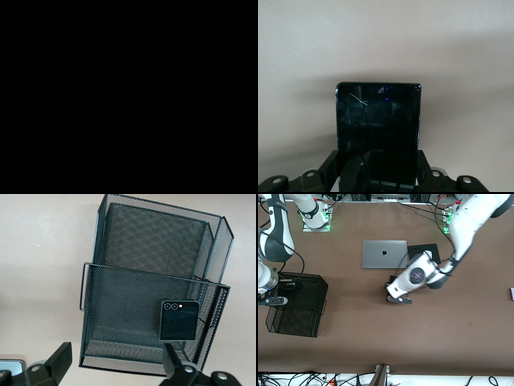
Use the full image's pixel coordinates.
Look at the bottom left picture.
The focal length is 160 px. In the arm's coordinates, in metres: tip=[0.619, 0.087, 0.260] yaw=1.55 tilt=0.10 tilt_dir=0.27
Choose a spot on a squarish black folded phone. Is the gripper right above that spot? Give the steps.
Squarish black folded phone: pixel (179, 320)
Where the gripper would land: (120, 303)
Gap right in the picture: about 0.112 m
Gap up in the picture: about -0.026 m
Picture right, in the arm's axes = (cos(yaw), sin(yaw)) = (cos(1.55), sin(1.55)) = (0.021, 1.000)
Picture up, in the arm's axes = (-sin(yaw), cos(yaw)) = (-1.000, 0.021)
Move = gap right * picture right + gap up * picture up = 0.112 * (0.021, 1.000) + (-0.026) * (-1.000, 0.021) = (0.028, 0.111) m
Goal = tip + move = (0.619, 0.087) + (0.028, 0.111) = (0.647, 0.198) m
Length of the move = sqrt(0.028^2 + 0.111^2) = 0.114 m
Lined up (within 0.02 m)? 0.114 >= 0.02, so no
